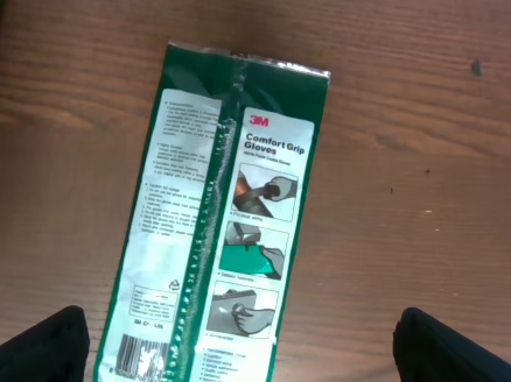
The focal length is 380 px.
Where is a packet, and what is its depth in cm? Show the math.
Location: (187, 351)
Endpoints: (129, 221), (294, 253)
Apparent span = √((294 - 129)² + (253 - 221)²) = 168 px
Actual span ≈ 13.9 cm
Distance = focal length × actual span / apparent span = 380 × 13.9 / 168 = 31.4 cm
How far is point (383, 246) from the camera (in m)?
0.329
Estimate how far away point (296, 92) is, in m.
0.328
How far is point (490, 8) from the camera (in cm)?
35.6
